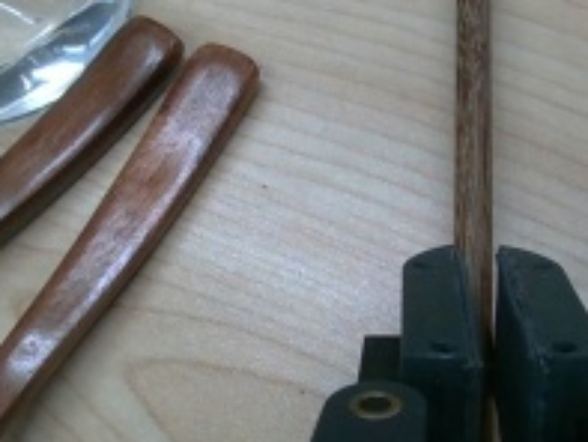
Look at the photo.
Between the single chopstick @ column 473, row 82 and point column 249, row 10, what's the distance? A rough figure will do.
The single chopstick @ column 473, row 82 and point column 249, row 10 sit about 6 cm from each other.
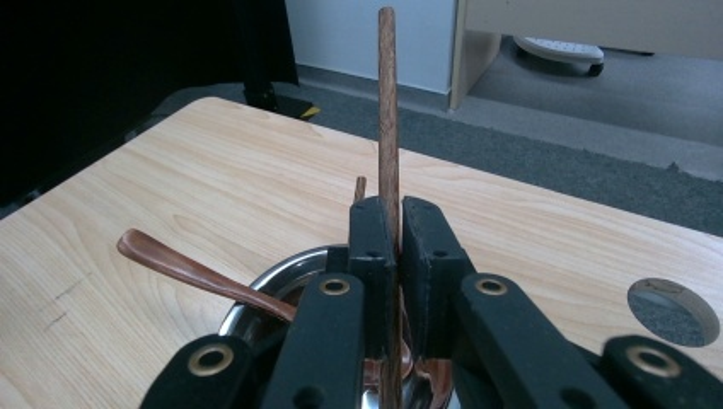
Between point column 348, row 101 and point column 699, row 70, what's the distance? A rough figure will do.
Point column 348, row 101 and point column 699, row 70 sit about 148 cm from each other.
